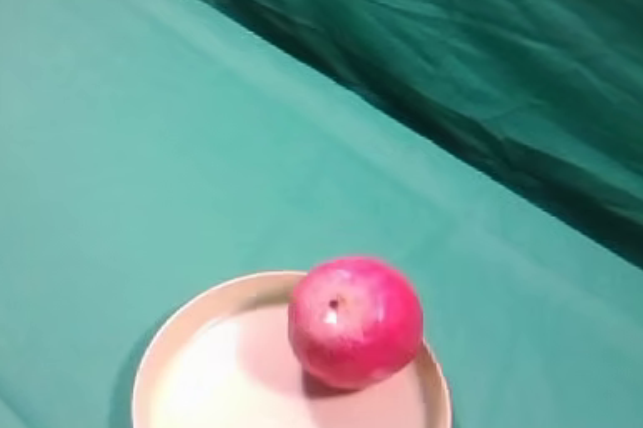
- Let me know whether the apple exceeds 50 millimetres in width.
(1) No
(2) Yes
- (2)
- Camera distance of the apple?
(1) 191 millimetres
(2) 422 millimetres
(3) 284 millimetres
- (2)
- Could you work out the distance between the apple @ x=357, y=323 and the yellow plate @ x=205, y=397?
(1) 189 millimetres
(2) 105 millimetres
- (2)
